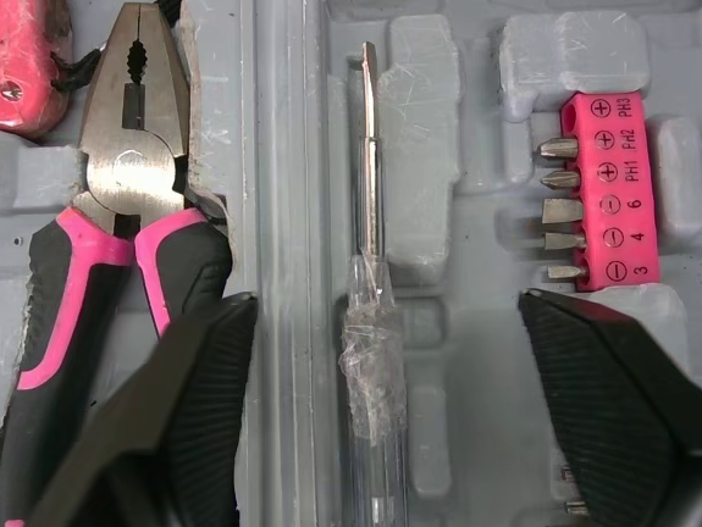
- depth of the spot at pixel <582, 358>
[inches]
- ~3.1 inches
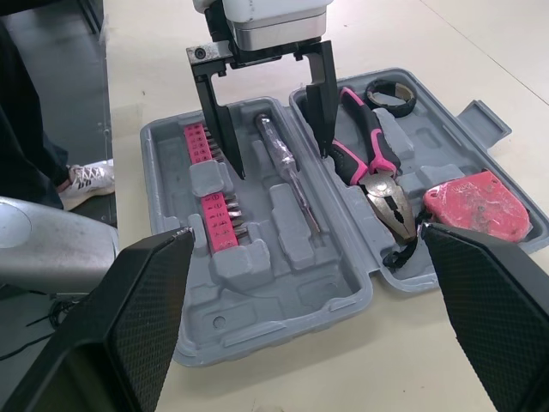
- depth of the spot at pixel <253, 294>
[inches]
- ~7.9 inches
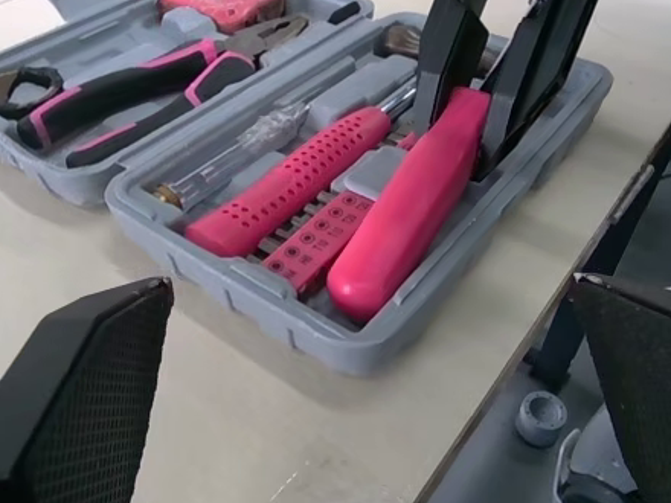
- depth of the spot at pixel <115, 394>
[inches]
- ~3.0 inches
